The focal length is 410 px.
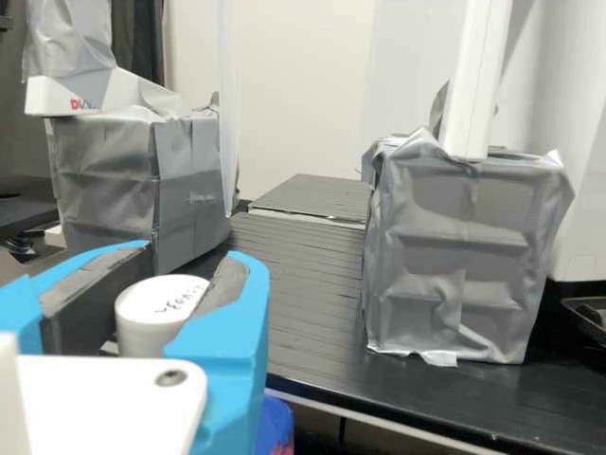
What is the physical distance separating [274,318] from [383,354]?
72mm

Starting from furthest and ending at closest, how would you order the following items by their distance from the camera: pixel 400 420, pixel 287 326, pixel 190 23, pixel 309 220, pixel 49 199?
pixel 190 23
pixel 309 220
pixel 49 199
pixel 287 326
pixel 400 420

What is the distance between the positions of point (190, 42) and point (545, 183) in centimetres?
103.2

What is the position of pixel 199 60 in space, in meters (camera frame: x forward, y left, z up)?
(1.047, 0.271, 0.421)

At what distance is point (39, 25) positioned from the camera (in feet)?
0.86

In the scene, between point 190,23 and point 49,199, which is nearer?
point 49,199

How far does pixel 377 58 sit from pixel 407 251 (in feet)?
1.21

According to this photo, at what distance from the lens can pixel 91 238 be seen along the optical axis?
0.997 ft

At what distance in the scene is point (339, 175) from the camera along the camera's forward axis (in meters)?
1.00

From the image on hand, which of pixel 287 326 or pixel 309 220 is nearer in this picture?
pixel 287 326

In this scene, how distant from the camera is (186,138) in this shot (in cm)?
29.8

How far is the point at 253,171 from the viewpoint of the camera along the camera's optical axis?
1.07 metres

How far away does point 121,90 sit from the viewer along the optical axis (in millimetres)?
319

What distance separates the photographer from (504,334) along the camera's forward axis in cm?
22.7

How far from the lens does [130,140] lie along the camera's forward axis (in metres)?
0.27

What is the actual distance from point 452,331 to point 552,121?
0.14m

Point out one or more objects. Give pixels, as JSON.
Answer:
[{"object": "white cap", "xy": [152, 318]}]

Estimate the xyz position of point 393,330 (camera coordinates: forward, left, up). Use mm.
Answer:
(233, -49, -58)
